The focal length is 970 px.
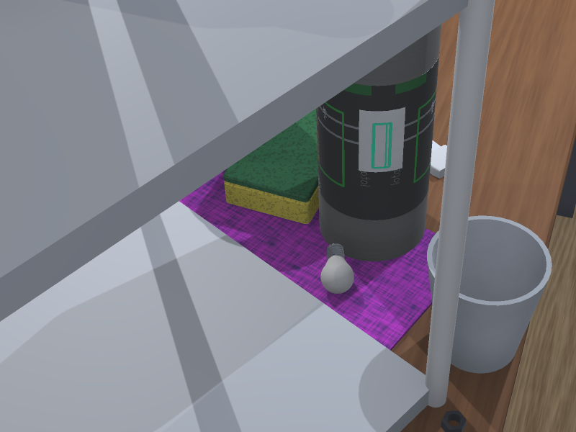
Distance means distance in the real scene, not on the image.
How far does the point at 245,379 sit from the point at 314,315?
0.065m

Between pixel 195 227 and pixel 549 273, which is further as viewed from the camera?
pixel 195 227

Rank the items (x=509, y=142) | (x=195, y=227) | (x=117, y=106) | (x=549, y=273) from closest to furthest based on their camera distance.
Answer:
(x=117, y=106)
(x=549, y=273)
(x=195, y=227)
(x=509, y=142)

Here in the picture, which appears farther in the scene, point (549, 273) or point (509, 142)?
point (509, 142)

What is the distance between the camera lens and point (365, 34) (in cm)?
35.7

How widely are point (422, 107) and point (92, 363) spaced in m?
0.257

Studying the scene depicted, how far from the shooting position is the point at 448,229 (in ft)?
1.586

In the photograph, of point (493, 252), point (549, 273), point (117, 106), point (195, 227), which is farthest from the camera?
point (195, 227)

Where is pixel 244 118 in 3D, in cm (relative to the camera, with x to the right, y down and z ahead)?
(-1.5, -3.3, 32.5)

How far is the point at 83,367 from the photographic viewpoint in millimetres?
602

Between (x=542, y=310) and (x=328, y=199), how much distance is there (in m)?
0.860

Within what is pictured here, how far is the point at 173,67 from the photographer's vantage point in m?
0.348

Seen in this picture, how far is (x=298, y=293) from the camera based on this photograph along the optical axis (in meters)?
0.638

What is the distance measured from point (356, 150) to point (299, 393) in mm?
153

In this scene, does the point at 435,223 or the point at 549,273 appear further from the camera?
the point at 435,223

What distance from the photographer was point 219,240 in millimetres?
676

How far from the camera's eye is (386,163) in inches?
24.06

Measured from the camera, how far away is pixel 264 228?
0.701 m

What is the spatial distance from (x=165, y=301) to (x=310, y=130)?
18.1 cm

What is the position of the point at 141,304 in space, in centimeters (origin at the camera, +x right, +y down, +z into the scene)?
(-9.6, 5.8, 63.7)

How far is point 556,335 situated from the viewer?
1393 millimetres

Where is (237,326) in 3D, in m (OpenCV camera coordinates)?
(-0.032, 0.070, 0.620)

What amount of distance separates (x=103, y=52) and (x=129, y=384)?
287mm
